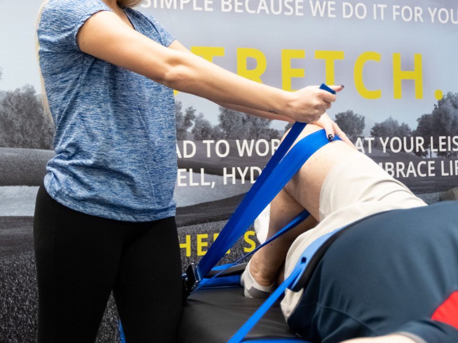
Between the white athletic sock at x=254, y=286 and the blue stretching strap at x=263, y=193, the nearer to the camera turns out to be the blue stretching strap.
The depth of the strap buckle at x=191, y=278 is 6 feet.
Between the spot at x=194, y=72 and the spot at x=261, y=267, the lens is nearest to the spot at x=194, y=72.
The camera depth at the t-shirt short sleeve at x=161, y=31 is 6 feet.
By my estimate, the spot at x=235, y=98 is 5 feet from the camera.
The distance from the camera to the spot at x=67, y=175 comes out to 5 feet.
